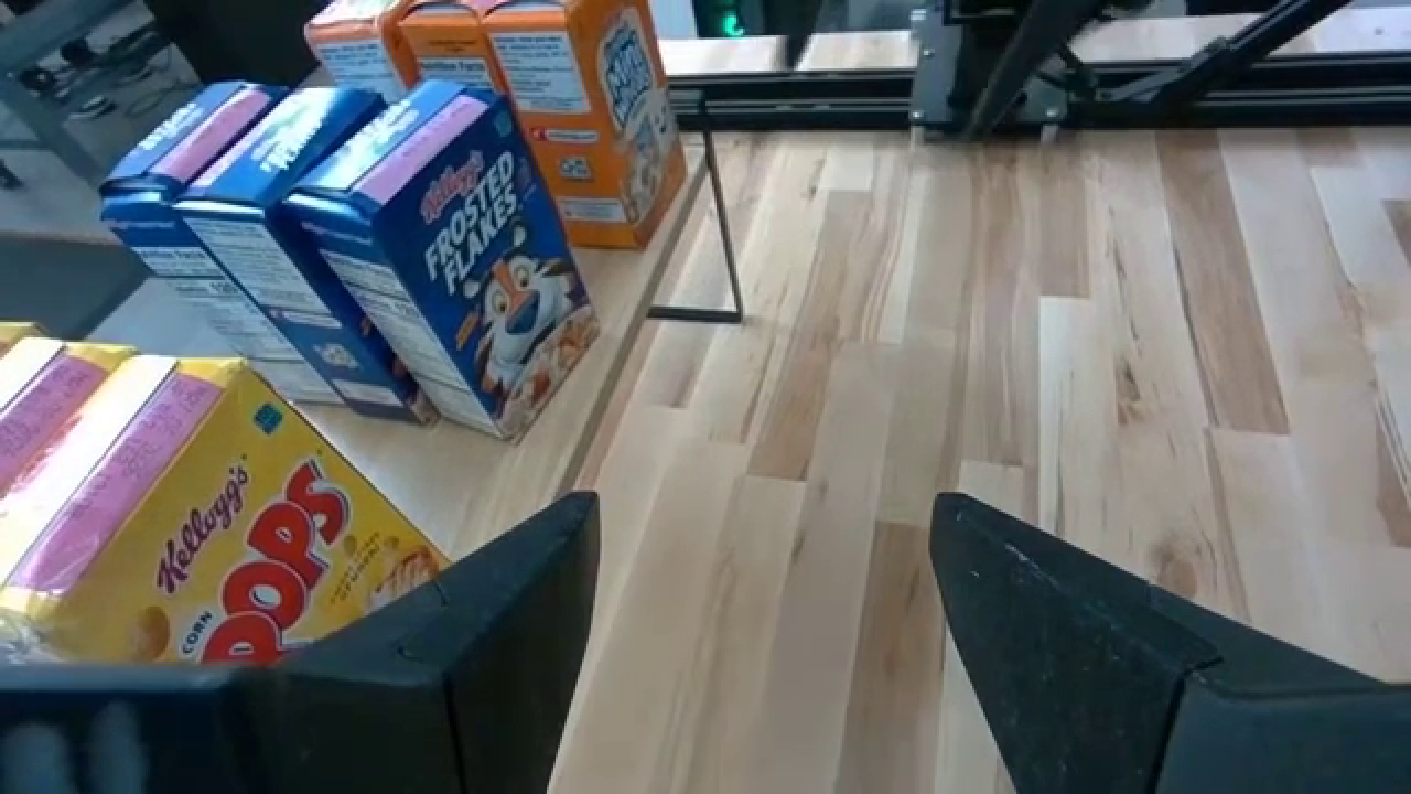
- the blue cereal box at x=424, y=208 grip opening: 0.081 meters.
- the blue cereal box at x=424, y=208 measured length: 0.123 meters.
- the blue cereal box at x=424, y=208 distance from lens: 0.229 meters.
